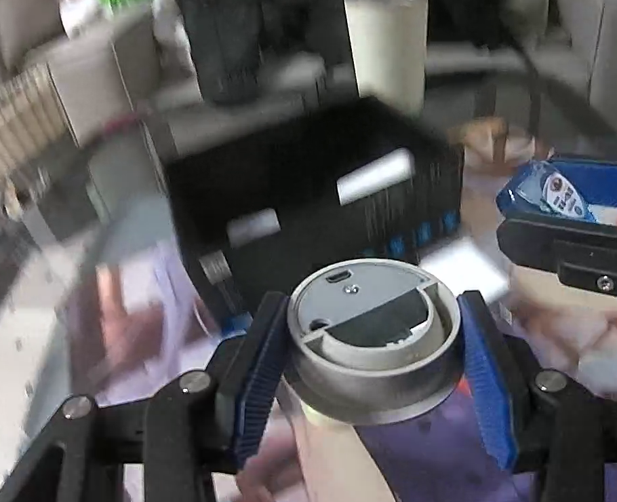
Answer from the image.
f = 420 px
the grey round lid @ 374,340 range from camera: 4.4 in
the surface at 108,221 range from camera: 14.7 in
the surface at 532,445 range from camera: 2.5 in
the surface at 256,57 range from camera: 29.1 in
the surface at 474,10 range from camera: 26.6 in
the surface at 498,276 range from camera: 8.7 in
